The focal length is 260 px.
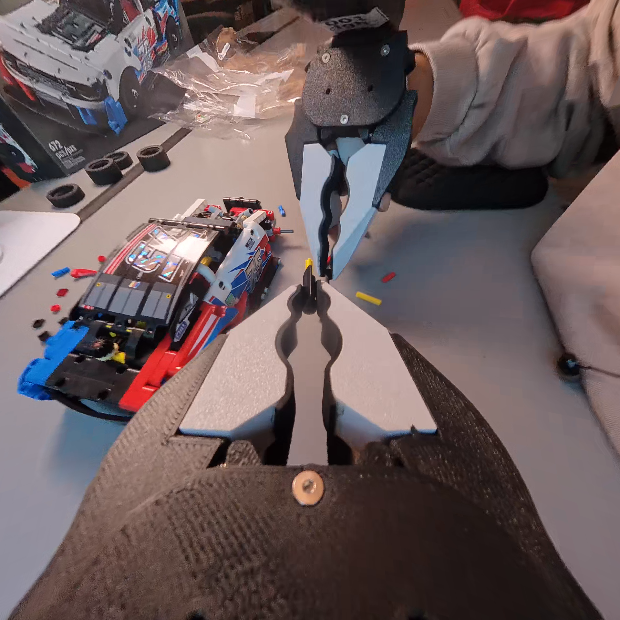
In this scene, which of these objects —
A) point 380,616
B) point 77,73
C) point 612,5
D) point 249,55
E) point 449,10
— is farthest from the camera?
point 449,10

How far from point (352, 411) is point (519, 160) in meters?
0.356

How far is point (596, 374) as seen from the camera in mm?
180

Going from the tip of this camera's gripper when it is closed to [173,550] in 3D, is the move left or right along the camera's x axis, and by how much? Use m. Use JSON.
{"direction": "left", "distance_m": 0.022}

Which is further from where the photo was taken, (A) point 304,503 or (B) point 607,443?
(B) point 607,443

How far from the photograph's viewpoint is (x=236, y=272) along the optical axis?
0.706 ft

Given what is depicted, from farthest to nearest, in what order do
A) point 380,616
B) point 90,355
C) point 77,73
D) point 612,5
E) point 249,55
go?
point 249,55 > point 77,73 > point 612,5 > point 90,355 > point 380,616

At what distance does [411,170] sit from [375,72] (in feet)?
0.592

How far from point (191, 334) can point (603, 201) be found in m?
0.321

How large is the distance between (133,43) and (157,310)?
0.578 m

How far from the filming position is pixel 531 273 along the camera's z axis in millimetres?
245

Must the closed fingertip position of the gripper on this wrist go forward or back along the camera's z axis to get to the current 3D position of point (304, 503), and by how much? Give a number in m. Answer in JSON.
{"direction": "back", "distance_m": 0.103}

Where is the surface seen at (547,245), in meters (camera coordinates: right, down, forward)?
(0.213, -0.058, 0.233)

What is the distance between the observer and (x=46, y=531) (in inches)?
6.06

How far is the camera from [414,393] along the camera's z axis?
0.074m

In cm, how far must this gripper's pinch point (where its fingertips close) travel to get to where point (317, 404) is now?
9.1

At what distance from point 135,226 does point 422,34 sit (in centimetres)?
92.1

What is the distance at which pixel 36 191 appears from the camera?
1.335ft

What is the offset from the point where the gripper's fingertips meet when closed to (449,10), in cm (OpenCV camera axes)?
(46.4, -98.4, 71.4)

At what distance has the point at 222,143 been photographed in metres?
0.465

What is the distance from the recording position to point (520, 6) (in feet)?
2.243

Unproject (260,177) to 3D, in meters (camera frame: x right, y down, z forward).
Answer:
(-0.073, -0.196, 0.385)

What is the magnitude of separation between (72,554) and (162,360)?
13.1 centimetres

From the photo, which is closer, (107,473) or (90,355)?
(107,473)

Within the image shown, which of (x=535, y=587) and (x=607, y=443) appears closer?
(x=535, y=587)

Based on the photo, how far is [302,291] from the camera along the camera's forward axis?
0.461 feet

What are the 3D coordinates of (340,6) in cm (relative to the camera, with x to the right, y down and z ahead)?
(1.5, -14.9, 12.8)
